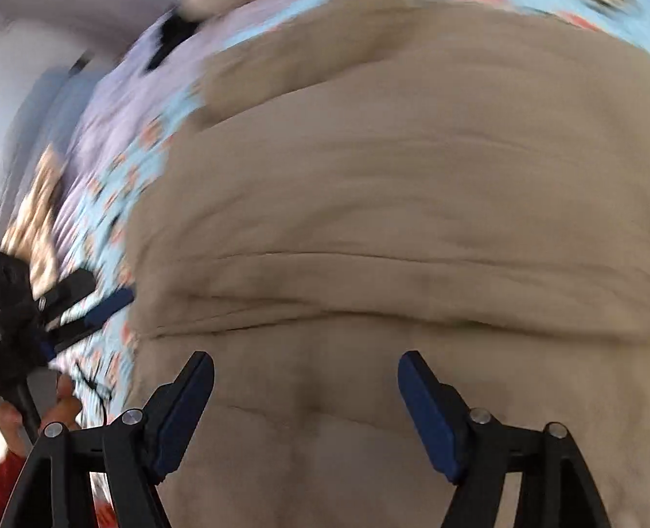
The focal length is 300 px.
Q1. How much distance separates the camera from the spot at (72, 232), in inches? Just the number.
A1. 25.3

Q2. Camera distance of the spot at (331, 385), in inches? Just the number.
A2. 5.8

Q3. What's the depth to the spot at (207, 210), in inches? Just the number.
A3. 8.2

